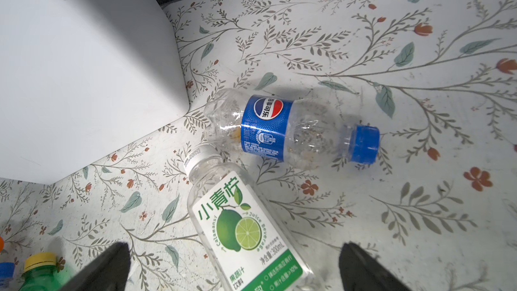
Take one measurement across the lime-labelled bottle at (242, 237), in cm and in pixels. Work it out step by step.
Physical span ≈ 6.5 cm
Edges: (210, 259), (276, 215)
Apparent span = sqrt((276 - 210)^2 + (259 - 215)^2) = 79 px
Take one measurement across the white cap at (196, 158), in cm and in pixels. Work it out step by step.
Physical span ≈ 3.6 cm
Edges: (184, 167), (213, 147)
Apparent span = sqrt((213 - 184)^2 + (167 - 147)^2) = 35 px
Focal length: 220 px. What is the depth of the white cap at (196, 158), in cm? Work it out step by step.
Depth = focal length * physical span / apparent span = 220 * 3.6 / 35 = 22.6 cm
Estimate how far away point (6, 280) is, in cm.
26.9
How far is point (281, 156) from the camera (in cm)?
19.6
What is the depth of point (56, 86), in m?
0.202
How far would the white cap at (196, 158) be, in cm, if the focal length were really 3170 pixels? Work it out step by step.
Depth = focal length * physical span / apparent span = 3170 * 3.6 / 35 = 326.1 cm
